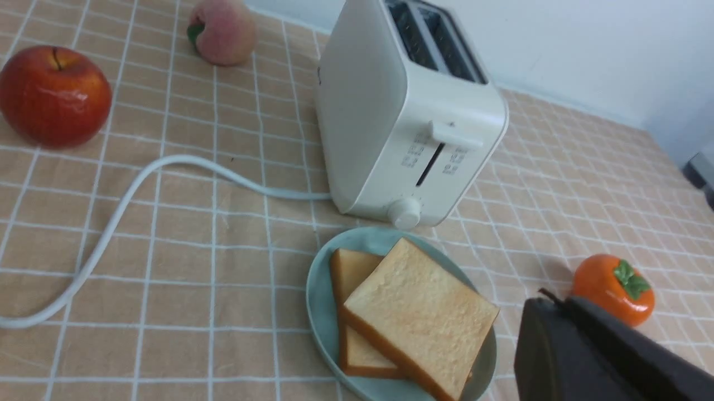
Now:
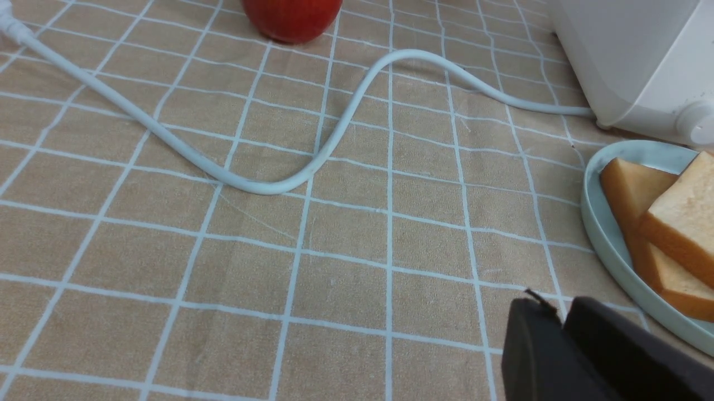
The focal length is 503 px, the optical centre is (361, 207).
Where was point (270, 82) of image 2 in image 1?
[34, 199]
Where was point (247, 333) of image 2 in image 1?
out of view
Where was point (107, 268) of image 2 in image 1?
out of view
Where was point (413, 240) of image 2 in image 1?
[160, 349]
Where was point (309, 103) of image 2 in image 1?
[73, 218]
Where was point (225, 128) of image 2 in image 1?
out of view
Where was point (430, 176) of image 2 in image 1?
[185, 281]
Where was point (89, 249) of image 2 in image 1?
out of view
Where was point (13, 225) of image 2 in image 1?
out of view
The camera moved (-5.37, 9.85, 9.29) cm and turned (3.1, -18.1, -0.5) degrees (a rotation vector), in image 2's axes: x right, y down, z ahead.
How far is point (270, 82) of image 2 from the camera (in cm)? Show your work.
Same point in image 1: (34, 199)
Lens distortion: small
Corrected for the turn = (34, 199) rotated by (-3.1, 18.1, 0.5) degrees = (227, 224)
Shift in y = 224 - 82 = 142 px
Pixels from centre = 224 - 207 = 17 px
Depth = (focal length · move down - pixels from centre · move ahead) / shift = (503 · 9.85 - 17 · 9.29) / 142 = (4954.55 - 157.93) / 142 = 4796.62 / 142 = 33.8 cm
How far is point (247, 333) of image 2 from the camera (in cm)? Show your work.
Same point in image 1: out of view, so can't triangulate
Depth ≈ 21.0 cm
